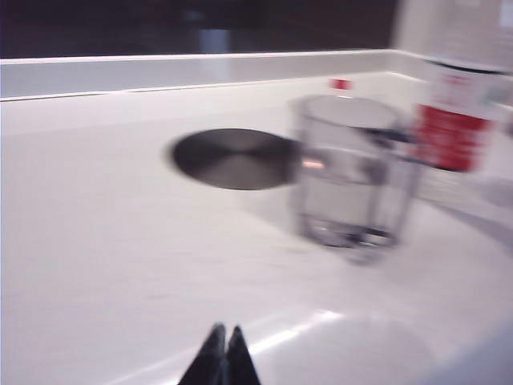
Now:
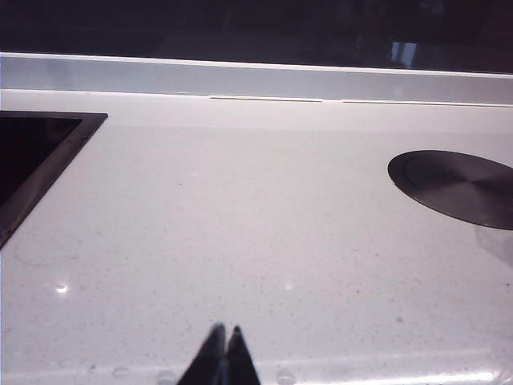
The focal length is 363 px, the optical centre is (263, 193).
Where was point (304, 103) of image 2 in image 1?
[87, 97]
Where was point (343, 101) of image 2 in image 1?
[131, 91]
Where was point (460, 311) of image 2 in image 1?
[215, 273]
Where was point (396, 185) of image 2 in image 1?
[173, 169]
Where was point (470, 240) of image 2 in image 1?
[234, 205]
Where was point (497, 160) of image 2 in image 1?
[268, 130]
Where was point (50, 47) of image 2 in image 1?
out of view
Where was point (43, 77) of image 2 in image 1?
out of view
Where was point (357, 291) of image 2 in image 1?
[116, 284]
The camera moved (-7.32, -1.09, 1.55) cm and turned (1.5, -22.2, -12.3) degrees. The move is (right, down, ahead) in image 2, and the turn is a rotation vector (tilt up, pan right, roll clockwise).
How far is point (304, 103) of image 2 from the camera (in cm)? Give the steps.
In image 1: (87, 97)
Lens distortion: small
With the camera's turn undone = (87, 97) rotated by (-1.5, 22.2, 12.3) degrees = (260, 98)
Shift in x = 260 - 304 = -44 px
Pixels from centre = 260 - 263 = -3 px
Depth = (focal length · move right - pixels from centre · move ahead) / shift = (363 · (-7.32) - (-3) · 1.55) / (-44) = (-2657.16 - (-4.65)) / (-44) = -2652.51 / (-44) = 60.3 cm
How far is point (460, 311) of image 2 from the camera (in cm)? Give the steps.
In image 1: (215, 273)
Lens distortion: small
With the camera's turn undone = (215, 273) rotated by (-1.5, 22.2, 12.3) degrees = (339, 287)
Shift in x = 339 - 460 = -121 px
Pixels from centre = 339 - 263 = 76 px
Depth = (focal length · move right - pixels from centre · move ahead) / shift = (363 · (-7.32) - 76 · 1.55) / (-121) = (-2657.16 - 117.8) / (-121) = -2774.96 / (-121) = 22.9 cm
